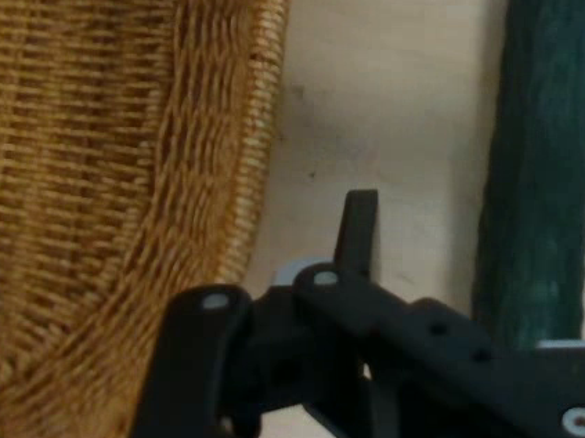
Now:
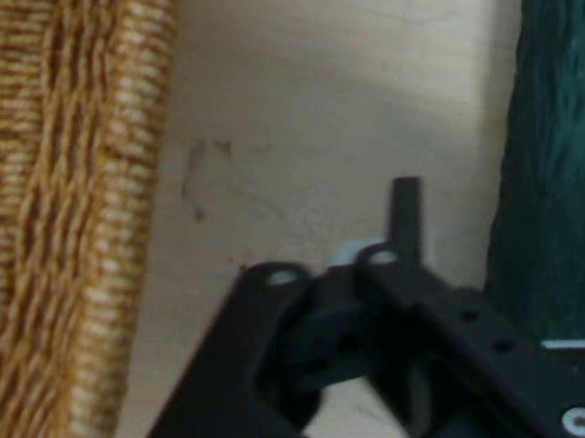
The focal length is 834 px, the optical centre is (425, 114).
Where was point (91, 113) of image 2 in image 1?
[211, 63]
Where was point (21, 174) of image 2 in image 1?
[159, 105]
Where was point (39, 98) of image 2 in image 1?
[172, 53]
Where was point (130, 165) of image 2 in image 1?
[268, 65]
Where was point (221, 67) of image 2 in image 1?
[295, 36]
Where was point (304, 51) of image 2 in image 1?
[353, 25]
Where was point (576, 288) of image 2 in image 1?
[547, 174]
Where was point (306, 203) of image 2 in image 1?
[355, 132]
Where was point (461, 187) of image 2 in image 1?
[465, 120]
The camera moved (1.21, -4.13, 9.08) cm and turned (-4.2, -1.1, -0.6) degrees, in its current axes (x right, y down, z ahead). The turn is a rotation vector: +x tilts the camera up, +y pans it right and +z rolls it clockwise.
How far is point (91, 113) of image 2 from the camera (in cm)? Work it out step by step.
Same point in image 1: (211, 63)
Lens distortion: small
Without the rotation = (211, 63) rotated by (4.2, 1.1, 0.6) degrees = (227, -1)
Shift in x = 227 − 91 = 136 px
Pixels from centre = 227 − 425 = -198 px
Depth = (focal length × move right − pixels from centre × move ahead) ÷ shift = (834 × 1.21 − (-198) × 9.08) ÷ 136 = (1009.14 − (-1797.84)) ÷ 136 = 2806.98 ÷ 136 = 20.6 cm
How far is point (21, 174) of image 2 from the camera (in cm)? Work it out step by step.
Same point in image 1: (159, 105)
Lens distortion: small
Without the rotation = (159, 105) rotated by (4.2, 1.1, 0.6) degrees = (176, 41)
Shift in x = 176 − 21 = 155 px
Pixels from centre = 176 − 425 = -249 px
Depth = (focal length × move right − pixels from centre × move ahead) ÷ shift = (834 × 1.21 − (-249) × 9.08) ÷ 155 = (1009.14 − (-2260.92)) ÷ 155 = 3270.06 ÷ 155 = 21.1 cm
